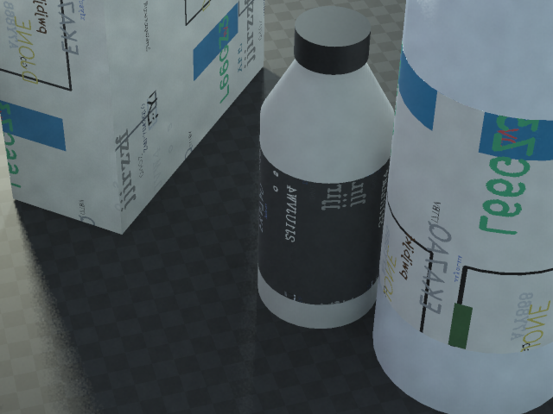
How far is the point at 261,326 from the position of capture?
1.841 ft

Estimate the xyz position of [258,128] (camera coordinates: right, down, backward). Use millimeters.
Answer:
(-10, -42, -674)

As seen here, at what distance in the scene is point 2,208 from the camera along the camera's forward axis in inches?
24.40

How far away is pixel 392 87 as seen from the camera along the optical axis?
70.7cm

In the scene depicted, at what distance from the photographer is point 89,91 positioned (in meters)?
0.557

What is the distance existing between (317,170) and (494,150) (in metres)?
0.091

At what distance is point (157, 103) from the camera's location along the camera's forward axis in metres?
0.600

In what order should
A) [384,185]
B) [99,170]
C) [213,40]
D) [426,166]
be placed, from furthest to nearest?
[213,40] → [99,170] → [384,185] → [426,166]

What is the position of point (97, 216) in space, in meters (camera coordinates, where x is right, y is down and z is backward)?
(-0.087, 0.004, -0.605)

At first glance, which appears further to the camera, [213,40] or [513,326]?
[213,40]

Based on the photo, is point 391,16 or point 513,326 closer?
point 513,326

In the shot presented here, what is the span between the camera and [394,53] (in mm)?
734

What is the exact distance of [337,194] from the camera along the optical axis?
51.0cm

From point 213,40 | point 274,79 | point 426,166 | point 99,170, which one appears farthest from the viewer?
point 274,79

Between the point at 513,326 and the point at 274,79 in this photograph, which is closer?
the point at 513,326

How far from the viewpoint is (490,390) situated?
51.1 centimetres

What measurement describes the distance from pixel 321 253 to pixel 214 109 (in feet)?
0.541

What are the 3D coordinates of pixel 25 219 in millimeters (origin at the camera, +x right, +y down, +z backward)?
(-123, 6, -614)

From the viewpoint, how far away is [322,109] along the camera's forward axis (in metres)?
0.494

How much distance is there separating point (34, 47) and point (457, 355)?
0.229 meters

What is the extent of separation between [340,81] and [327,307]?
112 millimetres

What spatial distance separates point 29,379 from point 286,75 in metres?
0.170

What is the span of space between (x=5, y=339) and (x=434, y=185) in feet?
0.694
